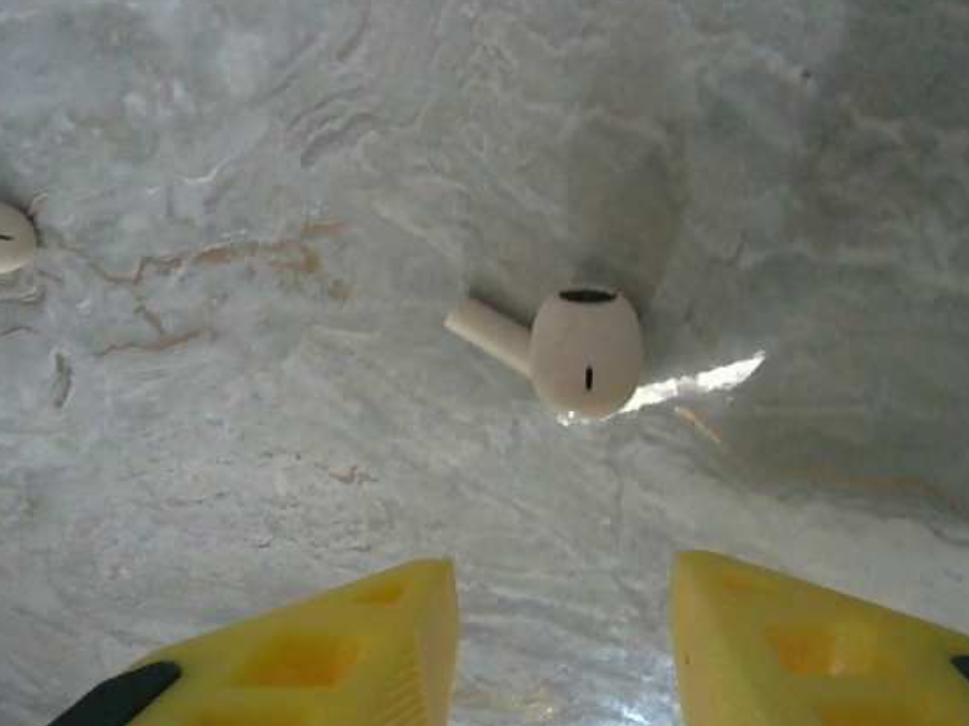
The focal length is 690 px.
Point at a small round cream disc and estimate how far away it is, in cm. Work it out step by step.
Location: (13, 231)
Edge pixels: (14, 208), (14, 271)
Apparent span = 271 - 208 = 63 px
Real span ≈ 1.3 cm
Distance from the camera = focal length × real span / apparent span = 690 × 1.3 / 63 = 14.2 cm
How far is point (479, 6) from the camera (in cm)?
8.4
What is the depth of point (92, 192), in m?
0.132
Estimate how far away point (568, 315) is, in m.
0.092
